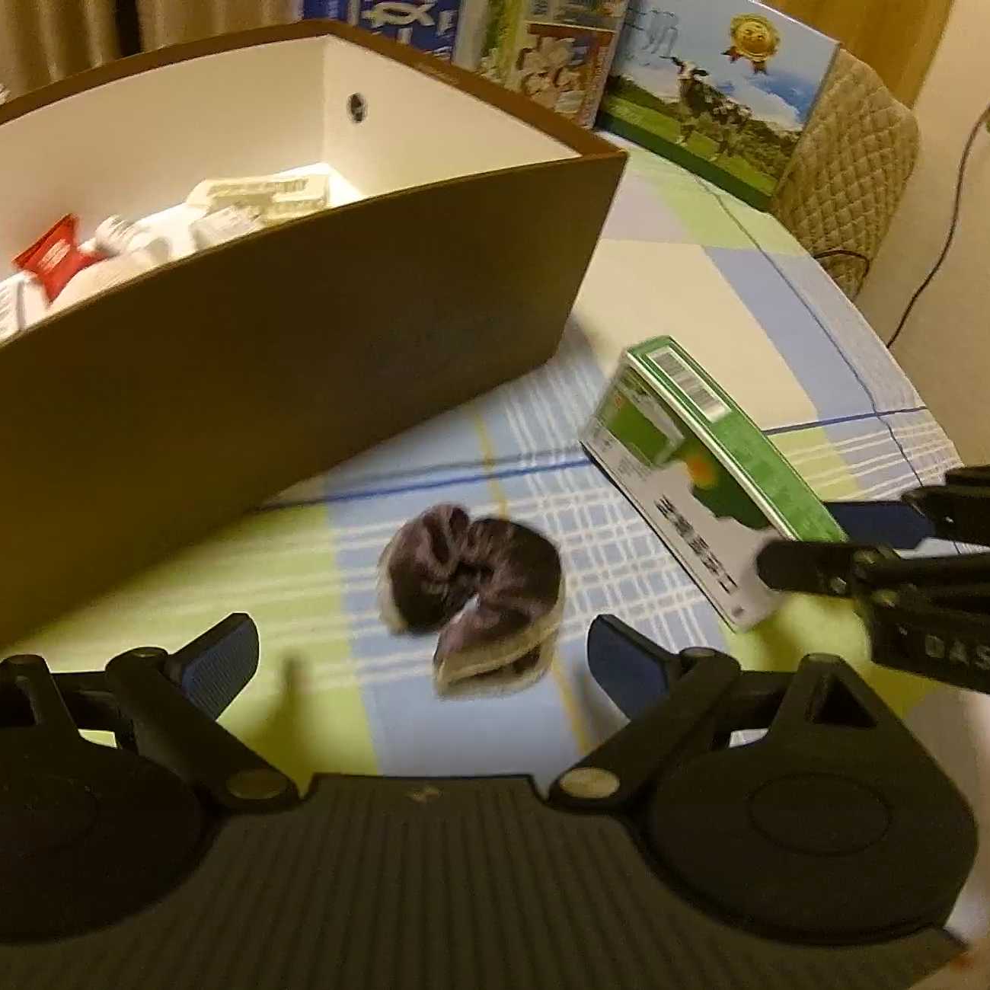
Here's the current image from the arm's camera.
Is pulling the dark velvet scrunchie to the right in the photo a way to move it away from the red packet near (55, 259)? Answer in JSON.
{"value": "yes"}
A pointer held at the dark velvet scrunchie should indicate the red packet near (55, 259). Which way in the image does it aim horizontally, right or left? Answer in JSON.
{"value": "left"}
